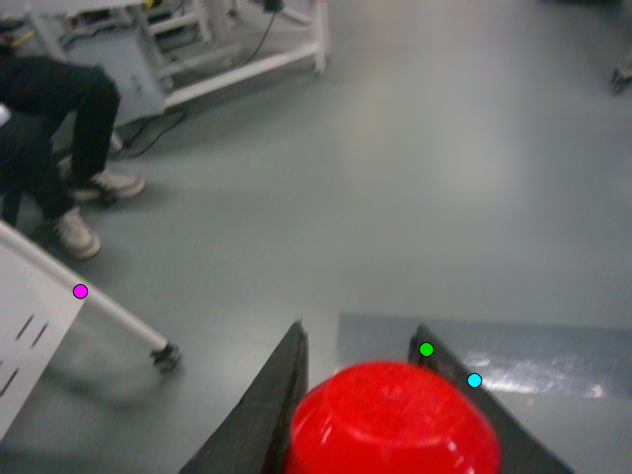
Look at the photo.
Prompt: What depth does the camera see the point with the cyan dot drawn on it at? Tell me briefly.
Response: 7.4cm or so.

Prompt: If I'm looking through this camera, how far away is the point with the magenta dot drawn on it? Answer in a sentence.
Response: It's 86.6cm away.

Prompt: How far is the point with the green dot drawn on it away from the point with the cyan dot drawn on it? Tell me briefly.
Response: Just about 1.7cm.

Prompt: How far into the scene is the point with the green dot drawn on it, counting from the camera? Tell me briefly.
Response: Depth: 9.1cm.

